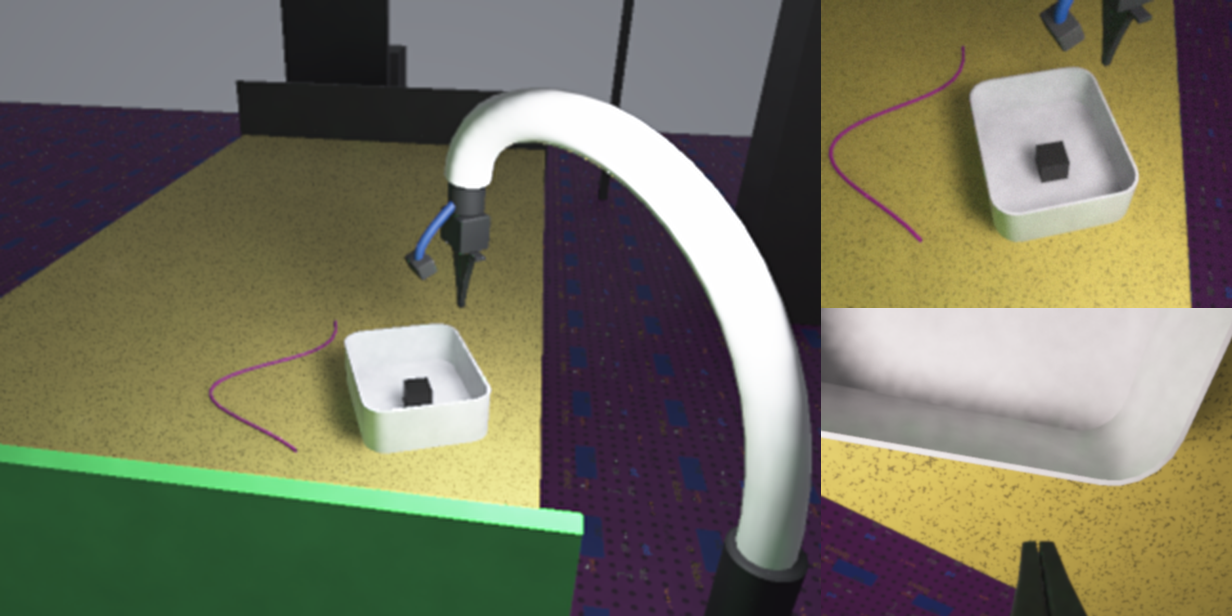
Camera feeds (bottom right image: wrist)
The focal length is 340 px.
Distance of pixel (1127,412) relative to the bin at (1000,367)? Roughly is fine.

9 cm

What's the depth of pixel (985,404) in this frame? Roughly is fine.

23 cm or so.

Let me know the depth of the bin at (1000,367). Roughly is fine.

22 cm.

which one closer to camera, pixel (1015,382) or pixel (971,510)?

Should be pixel (1015,382).

